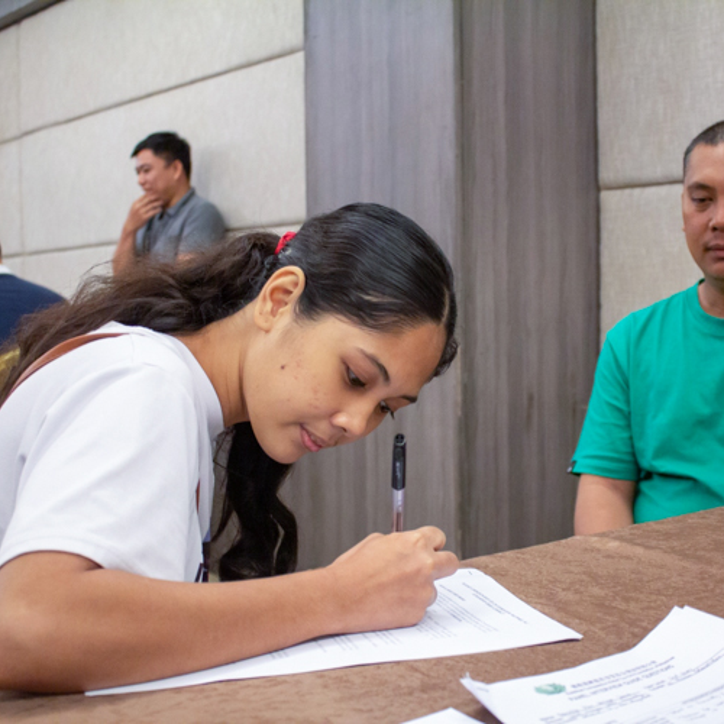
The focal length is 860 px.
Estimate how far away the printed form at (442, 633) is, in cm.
66.9
